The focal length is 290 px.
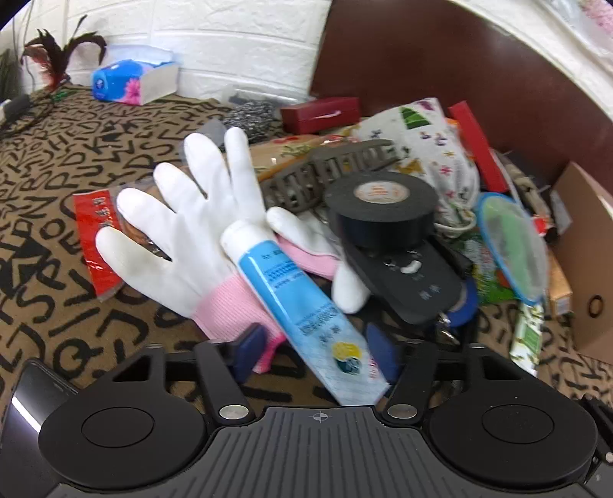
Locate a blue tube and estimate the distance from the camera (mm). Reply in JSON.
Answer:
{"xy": [290, 295], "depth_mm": 160}

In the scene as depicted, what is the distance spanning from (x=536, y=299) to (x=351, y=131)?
229 millimetres

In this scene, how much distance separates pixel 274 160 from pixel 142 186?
0.406ft

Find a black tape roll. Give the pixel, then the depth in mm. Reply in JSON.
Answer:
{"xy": [383, 214], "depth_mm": 164}

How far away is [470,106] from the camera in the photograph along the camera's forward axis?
12.54 inches

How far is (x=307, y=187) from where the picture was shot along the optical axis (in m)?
0.21

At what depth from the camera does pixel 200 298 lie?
155 millimetres

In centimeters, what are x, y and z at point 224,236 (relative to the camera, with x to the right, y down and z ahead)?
(-6.0, -1.5, 17.9)

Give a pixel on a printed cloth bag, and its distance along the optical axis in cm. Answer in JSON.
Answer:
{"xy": [433, 153], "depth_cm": 20.4}

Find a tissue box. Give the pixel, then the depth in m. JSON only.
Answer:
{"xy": [134, 80], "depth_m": 0.309}

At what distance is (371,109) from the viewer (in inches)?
14.50

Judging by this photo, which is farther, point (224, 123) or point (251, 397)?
point (224, 123)

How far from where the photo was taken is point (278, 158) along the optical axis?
243 millimetres

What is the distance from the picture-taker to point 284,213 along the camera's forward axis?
0.20 m

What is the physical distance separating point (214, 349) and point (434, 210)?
0.475ft

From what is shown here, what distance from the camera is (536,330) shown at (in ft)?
0.67

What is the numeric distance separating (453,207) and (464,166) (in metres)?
0.04

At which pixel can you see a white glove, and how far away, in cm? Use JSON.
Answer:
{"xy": [179, 238], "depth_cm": 16.2}

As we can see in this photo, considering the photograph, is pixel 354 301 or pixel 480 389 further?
pixel 354 301

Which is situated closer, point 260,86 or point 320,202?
point 320,202

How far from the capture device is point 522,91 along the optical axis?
271mm

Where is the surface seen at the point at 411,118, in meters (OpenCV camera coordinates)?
(0.086, -0.129, 0.226)
